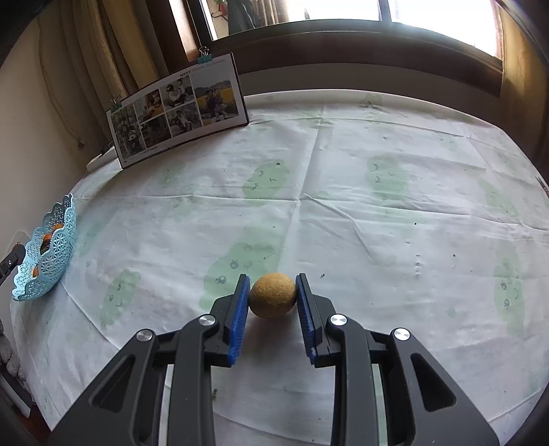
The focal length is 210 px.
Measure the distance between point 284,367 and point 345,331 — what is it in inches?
2.15

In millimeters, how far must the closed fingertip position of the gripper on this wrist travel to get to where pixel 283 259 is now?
25

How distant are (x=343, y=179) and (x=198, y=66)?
0.321 meters

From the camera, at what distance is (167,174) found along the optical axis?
0.279 meters

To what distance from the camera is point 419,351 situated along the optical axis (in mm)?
52

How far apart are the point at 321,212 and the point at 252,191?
7.4 centimetres

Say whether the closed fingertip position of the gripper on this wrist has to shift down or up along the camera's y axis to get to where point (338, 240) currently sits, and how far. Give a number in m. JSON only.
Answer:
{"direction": "up", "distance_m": 0.027}

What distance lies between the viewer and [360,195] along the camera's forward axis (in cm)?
17.4

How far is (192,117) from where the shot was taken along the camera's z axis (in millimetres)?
326

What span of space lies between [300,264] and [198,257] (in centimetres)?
8.3

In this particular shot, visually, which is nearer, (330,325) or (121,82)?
(330,325)

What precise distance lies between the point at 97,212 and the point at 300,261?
0.353 metres

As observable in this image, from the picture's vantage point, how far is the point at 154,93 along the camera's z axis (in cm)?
29.3

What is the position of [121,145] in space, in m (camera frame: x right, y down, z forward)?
(-0.319, -0.172, 0.338)

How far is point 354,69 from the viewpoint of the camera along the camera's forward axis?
18.68 inches

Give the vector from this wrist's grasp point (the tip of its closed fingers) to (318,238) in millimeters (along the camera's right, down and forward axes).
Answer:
(32, -28, 24)

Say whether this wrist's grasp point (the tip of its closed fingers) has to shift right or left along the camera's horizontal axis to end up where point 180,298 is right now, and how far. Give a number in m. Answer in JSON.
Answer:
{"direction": "left", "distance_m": 0.070}

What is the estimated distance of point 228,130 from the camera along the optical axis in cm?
33.8

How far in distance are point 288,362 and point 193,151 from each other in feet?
1.042

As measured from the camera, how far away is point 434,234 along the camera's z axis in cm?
13.0

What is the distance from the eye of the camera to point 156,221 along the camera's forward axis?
20.9 centimetres

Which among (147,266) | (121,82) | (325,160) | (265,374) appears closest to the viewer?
(265,374)

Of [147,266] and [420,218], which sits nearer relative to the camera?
[420,218]

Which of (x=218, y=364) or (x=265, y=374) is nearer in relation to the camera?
(x=218, y=364)

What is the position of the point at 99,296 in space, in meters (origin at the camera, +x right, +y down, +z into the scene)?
(-0.180, 0.072, 0.155)

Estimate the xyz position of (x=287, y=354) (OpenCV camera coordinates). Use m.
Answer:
(0.008, 0.073, 0.105)

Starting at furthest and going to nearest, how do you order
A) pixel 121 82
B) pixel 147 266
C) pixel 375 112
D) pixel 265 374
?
pixel 121 82 > pixel 375 112 > pixel 147 266 > pixel 265 374
